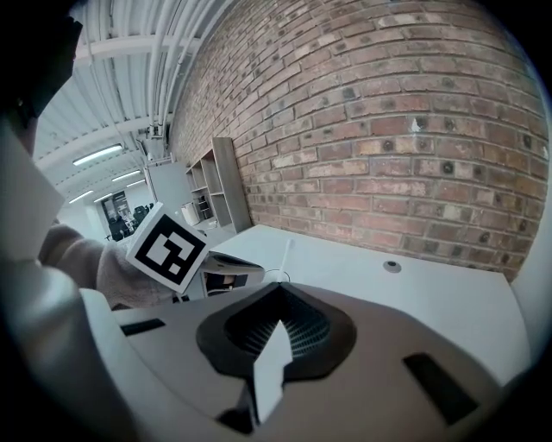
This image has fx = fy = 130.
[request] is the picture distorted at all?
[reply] yes, strong fisheye distortion with dark corners
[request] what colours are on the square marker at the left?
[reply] it has a black and white pattern with a white border.
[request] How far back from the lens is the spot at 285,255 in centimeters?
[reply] 50
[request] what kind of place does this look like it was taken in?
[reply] it looks like an indoor workspace with a white table and strip lights on the ceiling.
